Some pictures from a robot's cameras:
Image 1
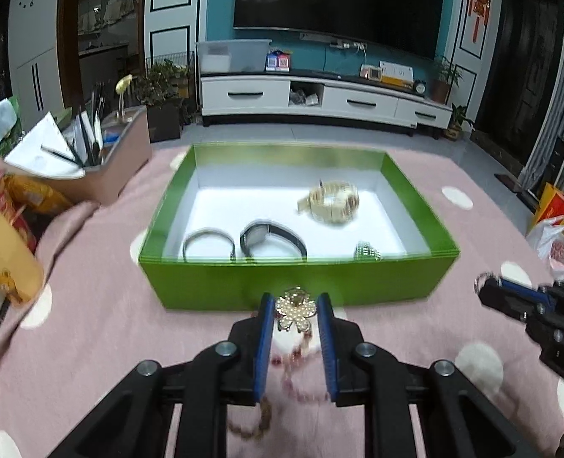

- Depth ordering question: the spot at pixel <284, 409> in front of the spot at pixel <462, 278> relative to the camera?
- Yes.
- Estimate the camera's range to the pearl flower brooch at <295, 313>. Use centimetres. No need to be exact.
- Close to 13 cm.
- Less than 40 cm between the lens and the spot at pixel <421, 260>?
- Yes.
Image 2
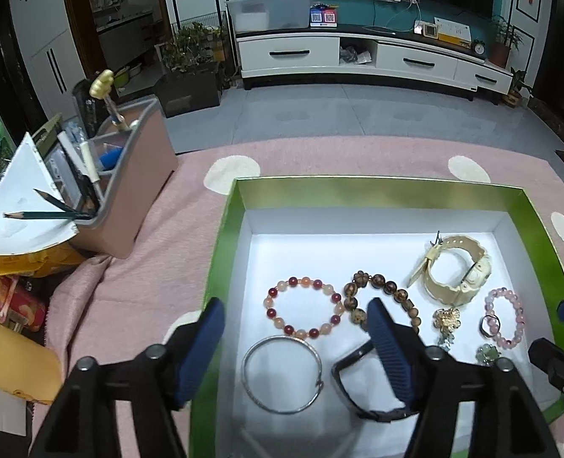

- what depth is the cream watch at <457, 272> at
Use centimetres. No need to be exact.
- The depth is 20 cm.
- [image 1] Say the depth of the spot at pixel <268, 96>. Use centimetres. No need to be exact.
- Somewhere near 160 cm.
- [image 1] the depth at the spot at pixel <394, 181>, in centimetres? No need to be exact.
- Around 33 cm.
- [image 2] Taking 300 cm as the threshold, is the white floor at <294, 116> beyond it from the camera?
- No.
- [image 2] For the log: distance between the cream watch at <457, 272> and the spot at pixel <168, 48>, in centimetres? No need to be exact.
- Best guess: 182 cm.
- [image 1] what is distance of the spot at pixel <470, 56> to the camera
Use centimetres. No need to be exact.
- Close to 159 cm.
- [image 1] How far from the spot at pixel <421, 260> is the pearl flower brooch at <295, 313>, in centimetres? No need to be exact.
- ~13 cm
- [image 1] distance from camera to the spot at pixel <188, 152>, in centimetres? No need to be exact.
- I'd say 30 cm.
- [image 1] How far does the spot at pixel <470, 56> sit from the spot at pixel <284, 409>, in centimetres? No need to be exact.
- roughly 295 cm
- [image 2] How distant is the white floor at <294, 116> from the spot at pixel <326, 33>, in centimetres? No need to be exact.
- My estimate is 59 cm.
